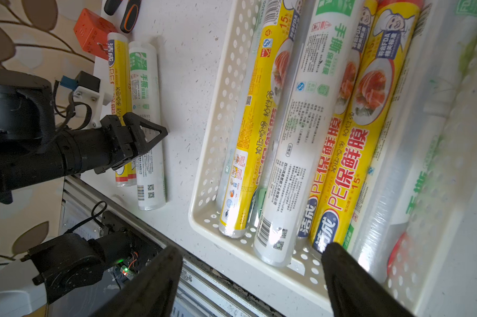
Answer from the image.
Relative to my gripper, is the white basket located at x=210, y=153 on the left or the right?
left
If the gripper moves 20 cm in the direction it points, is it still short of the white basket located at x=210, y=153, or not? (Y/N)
N
